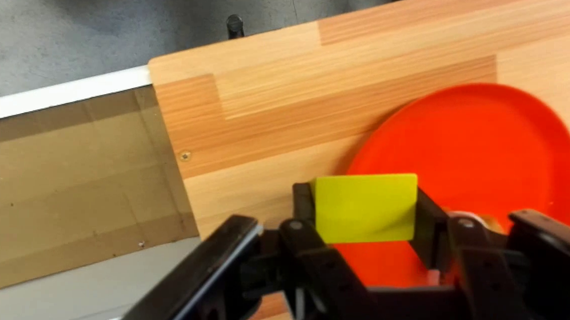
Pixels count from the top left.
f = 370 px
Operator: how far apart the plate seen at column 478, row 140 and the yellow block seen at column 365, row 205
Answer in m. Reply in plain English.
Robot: The vector from the plate seen at column 478, row 140 to the yellow block seen at column 365, row 205 has a length of 0.155 m.
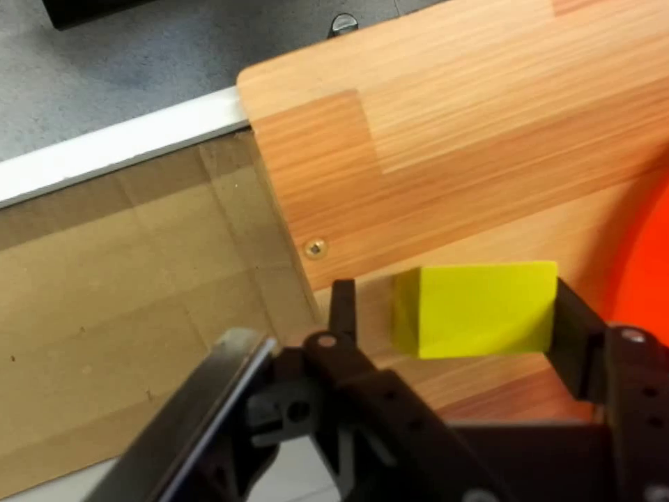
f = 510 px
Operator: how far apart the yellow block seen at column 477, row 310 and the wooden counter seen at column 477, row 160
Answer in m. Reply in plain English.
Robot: The vector from the yellow block seen at column 477, row 310 to the wooden counter seen at column 477, row 160 has a length of 0.059 m.
